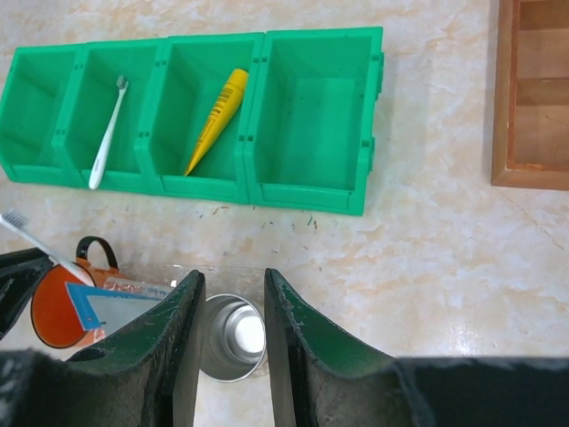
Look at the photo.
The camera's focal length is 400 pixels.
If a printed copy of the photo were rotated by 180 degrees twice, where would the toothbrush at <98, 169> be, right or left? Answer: left
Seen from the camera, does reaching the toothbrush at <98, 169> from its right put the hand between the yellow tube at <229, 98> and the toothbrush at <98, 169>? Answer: yes
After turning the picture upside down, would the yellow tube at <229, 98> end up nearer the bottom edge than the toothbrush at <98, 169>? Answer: yes
